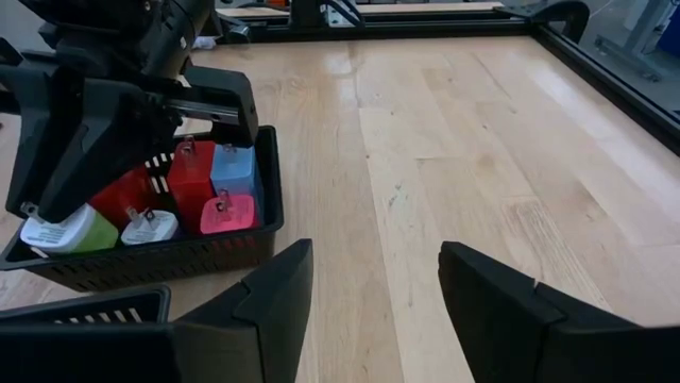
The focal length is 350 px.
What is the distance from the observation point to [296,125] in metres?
0.373

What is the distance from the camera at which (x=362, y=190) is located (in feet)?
0.976

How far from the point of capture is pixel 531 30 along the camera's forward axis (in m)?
0.554

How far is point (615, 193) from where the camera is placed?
0.961 ft

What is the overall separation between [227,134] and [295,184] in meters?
0.089

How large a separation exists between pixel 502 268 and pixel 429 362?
5.39 inches

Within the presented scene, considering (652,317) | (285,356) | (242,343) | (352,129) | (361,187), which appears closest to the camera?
(242,343)

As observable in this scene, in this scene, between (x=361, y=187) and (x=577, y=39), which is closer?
(x=361, y=187)

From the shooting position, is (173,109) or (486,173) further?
(486,173)

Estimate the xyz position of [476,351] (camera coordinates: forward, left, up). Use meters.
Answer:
(0.082, -0.032, -0.038)

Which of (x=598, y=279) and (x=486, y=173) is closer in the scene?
(x=598, y=279)

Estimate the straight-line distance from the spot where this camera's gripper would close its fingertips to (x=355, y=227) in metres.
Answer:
0.159

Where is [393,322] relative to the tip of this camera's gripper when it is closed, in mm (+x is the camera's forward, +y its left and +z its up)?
(102, -21, -62)

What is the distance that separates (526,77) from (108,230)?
19.32 inches

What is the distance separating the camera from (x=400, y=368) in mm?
192

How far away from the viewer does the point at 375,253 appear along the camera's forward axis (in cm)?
24.9

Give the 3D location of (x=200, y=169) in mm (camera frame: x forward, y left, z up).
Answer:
(228, 95, 15)

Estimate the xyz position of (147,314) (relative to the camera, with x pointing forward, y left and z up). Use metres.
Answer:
(0.175, 0.100, -0.063)

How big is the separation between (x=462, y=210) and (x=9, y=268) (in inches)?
11.47

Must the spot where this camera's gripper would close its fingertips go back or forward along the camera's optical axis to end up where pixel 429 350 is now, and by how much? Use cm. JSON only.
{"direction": "forward", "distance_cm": 9.0}

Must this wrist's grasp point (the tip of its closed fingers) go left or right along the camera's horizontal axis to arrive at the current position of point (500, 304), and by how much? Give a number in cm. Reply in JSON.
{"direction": "right", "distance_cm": 2.2}

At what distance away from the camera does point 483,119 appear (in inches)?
14.89

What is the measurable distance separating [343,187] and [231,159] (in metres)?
0.103

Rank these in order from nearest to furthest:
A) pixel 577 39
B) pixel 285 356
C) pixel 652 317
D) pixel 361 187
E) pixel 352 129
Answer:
pixel 285 356 → pixel 652 317 → pixel 361 187 → pixel 352 129 → pixel 577 39

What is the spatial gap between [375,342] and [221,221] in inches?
4.73

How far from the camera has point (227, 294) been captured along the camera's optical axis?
0.225 feet

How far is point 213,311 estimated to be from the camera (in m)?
0.061
